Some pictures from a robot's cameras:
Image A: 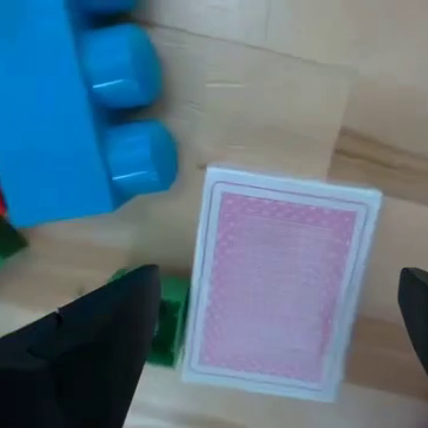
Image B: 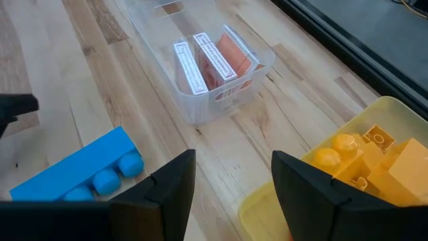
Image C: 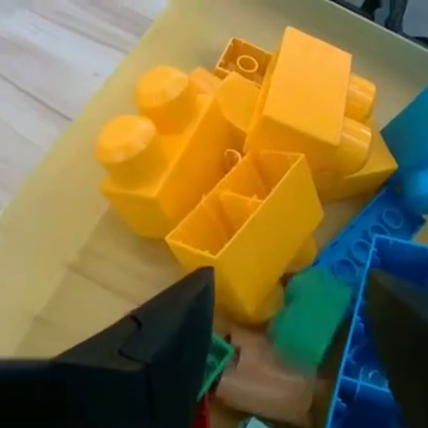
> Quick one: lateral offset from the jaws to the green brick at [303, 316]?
0.9 centimetres right.
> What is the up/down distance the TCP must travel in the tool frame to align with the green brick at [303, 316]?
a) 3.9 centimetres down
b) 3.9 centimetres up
a
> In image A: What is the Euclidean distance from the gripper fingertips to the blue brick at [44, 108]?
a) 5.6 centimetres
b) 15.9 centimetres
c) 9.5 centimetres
c
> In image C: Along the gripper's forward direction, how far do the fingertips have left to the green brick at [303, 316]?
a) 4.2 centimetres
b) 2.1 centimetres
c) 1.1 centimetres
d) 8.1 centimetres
a
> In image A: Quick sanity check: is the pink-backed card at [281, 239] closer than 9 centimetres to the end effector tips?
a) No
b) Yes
b
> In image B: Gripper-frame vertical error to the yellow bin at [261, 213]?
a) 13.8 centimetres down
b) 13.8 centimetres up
a
